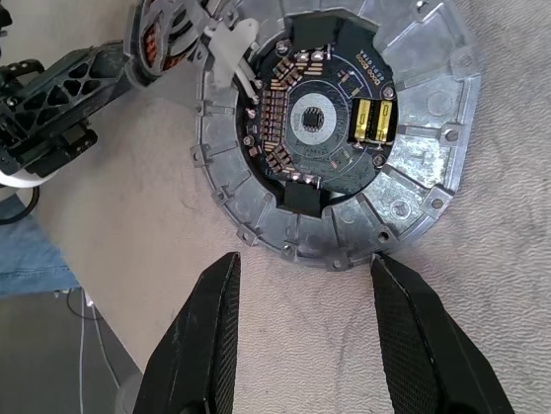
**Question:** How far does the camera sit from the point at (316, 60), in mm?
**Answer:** Approximately 108 millimeters.

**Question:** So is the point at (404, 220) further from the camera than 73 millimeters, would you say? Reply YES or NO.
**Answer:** YES.

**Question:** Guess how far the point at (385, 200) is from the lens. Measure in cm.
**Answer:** Approximately 10.8 centimeters.

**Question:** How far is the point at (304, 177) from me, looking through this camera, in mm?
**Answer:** Approximately 120 millimeters.

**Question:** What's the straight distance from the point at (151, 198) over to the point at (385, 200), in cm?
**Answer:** Approximately 13.2 centimeters.

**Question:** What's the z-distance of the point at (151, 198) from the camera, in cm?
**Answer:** Approximately 20.1 centimeters.

